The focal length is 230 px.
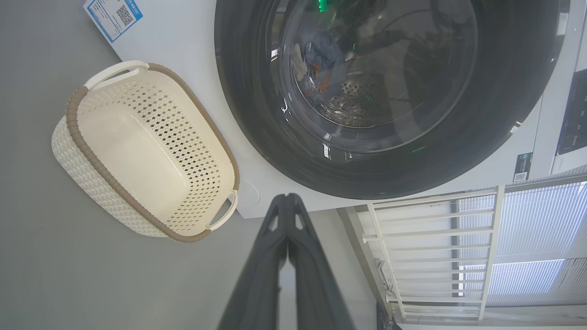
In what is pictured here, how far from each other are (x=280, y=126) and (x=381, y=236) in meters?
1.56

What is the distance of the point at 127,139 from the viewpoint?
1.348 feet

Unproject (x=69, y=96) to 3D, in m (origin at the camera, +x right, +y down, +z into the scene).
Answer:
(-0.353, -0.101, 0.338)

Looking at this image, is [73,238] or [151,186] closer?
[73,238]

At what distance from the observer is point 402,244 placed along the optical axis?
1.62 metres

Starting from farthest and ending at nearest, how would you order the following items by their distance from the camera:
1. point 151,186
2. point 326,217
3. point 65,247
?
point 326,217 > point 151,186 > point 65,247

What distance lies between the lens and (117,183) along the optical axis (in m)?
0.27

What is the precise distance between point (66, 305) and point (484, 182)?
679 mm

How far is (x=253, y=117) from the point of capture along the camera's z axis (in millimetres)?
379

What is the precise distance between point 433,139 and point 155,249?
0.53 metres

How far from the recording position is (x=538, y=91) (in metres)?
0.27

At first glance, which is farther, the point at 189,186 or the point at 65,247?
the point at 189,186

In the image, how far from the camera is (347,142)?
413 mm

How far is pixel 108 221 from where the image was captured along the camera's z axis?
35.4 cm

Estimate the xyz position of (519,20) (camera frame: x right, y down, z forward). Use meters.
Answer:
(0.266, -0.164, 0.244)

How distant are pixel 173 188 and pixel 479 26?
582 mm

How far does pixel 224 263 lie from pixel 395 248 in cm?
150.7

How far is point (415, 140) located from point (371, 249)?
1608mm

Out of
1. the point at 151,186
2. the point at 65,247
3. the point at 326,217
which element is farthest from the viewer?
the point at 326,217

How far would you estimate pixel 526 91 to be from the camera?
0.28 metres

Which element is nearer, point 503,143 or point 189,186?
point 503,143

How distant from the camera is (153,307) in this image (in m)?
0.38

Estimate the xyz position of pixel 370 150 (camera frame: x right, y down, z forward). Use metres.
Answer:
(0.140, -0.017, 0.403)
